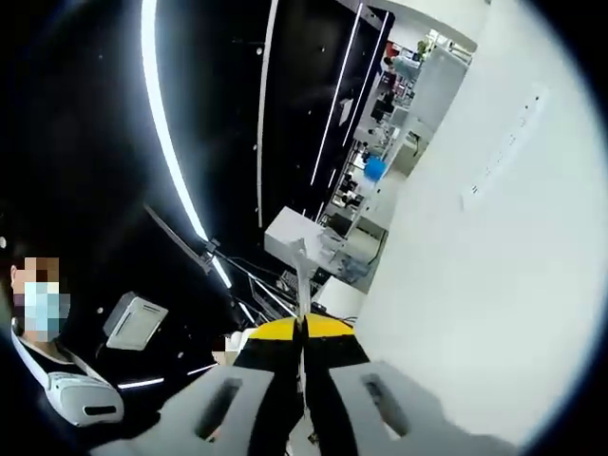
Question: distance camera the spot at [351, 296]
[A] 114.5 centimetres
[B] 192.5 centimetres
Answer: [B]

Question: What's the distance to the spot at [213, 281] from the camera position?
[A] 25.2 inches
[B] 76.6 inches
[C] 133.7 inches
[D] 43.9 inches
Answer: [C]

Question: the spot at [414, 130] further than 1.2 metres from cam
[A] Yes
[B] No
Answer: [A]

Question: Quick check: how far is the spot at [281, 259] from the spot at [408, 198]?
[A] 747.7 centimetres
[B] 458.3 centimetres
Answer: [B]

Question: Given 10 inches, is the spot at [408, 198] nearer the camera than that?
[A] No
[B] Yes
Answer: [A]

